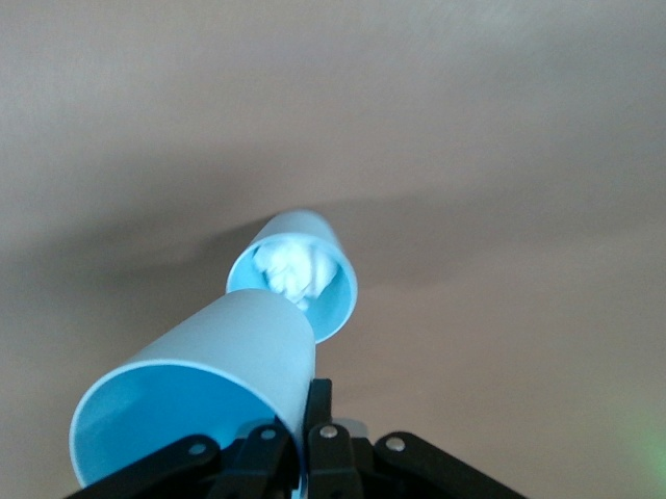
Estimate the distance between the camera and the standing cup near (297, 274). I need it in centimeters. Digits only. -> 27
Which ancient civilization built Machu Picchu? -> The Inca
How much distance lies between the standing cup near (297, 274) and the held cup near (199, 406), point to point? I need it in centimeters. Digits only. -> 11
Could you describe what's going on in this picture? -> A black gripper is holding a light blue cup at the bottom of the view, with its open end tilted toward the camera. Just beyond it is another light blue cup with some crumpled white material inside. The background is a plain grey-brown surface with soft shadows.
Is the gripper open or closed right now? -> Closed on a cup's wall
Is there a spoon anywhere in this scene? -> No
